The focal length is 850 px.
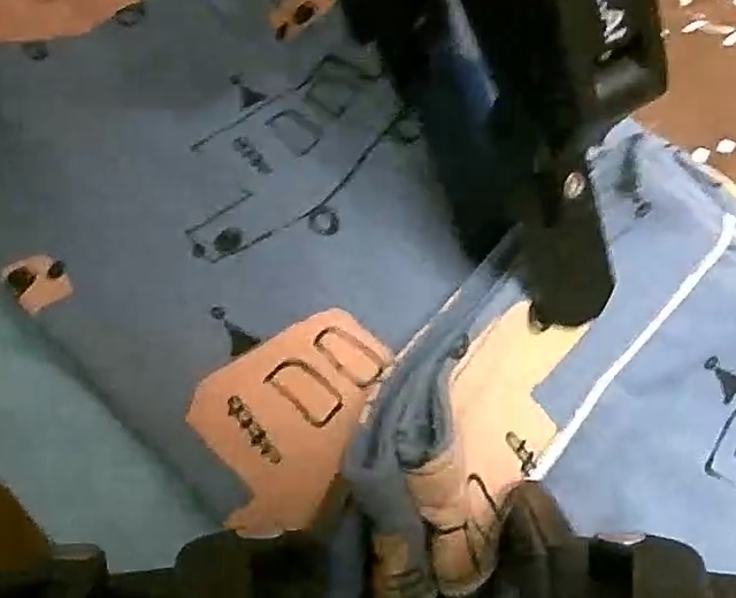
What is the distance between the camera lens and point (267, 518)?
0.16m

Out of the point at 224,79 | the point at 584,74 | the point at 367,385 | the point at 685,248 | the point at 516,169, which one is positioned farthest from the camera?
the point at 224,79

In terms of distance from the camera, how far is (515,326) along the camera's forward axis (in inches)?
7.58

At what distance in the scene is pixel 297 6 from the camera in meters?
0.27

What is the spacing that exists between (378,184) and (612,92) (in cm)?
10.2

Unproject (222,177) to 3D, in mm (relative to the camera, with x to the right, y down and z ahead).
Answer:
(-38, -32, 222)

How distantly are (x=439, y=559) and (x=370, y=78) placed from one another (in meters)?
0.16

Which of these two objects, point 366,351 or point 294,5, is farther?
point 294,5

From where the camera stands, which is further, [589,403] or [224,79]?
[224,79]

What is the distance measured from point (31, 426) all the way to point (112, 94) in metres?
0.11

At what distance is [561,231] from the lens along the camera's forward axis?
0.17 m

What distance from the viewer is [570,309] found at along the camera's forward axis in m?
0.19

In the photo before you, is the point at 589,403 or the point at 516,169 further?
the point at 589,403

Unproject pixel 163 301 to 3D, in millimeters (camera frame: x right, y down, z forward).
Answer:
(-46, 1, 191)

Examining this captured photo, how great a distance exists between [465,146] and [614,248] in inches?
1.96

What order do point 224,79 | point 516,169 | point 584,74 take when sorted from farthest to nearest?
point 224,79
point 516,169
point 584,74

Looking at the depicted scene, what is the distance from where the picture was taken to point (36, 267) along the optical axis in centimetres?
18.8

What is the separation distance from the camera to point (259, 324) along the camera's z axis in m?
0.19

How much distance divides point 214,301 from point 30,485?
0.204 ft

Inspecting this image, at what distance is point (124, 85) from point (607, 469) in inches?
6.48

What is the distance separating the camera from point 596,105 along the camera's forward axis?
135 millimetres

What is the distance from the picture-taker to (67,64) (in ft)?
0.75

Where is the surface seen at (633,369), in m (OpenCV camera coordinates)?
(0.062, 0.017, 0.193)
